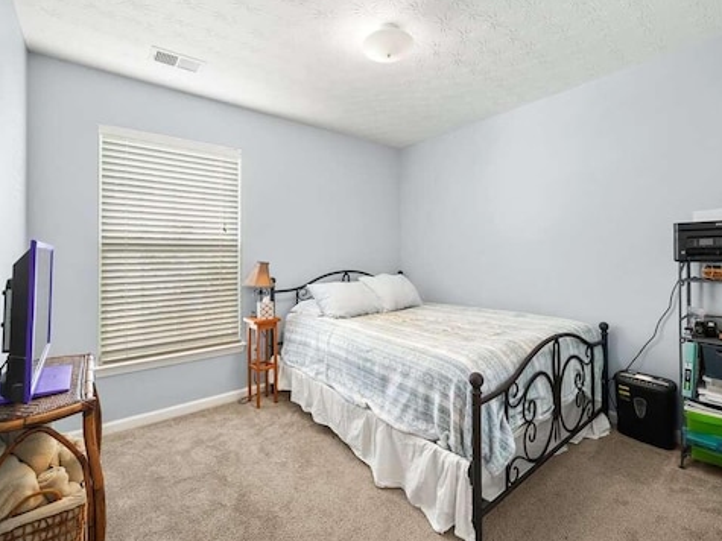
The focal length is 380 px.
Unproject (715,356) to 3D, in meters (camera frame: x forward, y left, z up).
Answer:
(2.11, -2.01, -0.48)

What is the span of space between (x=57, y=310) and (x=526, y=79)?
3.73 meters

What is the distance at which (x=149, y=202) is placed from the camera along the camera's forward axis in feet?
9.72

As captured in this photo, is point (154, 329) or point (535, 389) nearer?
point (535, 389)

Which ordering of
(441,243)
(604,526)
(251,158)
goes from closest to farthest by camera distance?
(604,526) < (251,158) < (441,243)

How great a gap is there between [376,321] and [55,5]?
274 cm

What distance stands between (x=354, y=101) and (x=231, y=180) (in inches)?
49.6

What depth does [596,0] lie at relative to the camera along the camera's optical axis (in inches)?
74.9

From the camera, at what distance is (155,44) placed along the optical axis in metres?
2.40

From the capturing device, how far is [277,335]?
3492 mm

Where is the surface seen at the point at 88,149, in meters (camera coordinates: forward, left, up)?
(2.73, 1.91, 0.86)

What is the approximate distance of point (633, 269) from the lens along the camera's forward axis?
265 cm

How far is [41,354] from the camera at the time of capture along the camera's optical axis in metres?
1.61

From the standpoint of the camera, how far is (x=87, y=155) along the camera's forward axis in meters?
2.73

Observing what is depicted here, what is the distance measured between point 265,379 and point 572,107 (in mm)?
3463

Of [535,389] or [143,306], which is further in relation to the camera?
[143,306]

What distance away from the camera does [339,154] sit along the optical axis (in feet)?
13.2

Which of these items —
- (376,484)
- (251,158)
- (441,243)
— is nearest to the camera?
(376,484)

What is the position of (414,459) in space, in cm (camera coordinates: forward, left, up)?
(200, -28, -97)

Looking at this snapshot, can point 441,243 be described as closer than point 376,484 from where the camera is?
No

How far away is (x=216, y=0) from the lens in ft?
6.44

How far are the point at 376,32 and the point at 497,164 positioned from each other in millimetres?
1840

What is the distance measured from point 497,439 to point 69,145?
10.6 feet
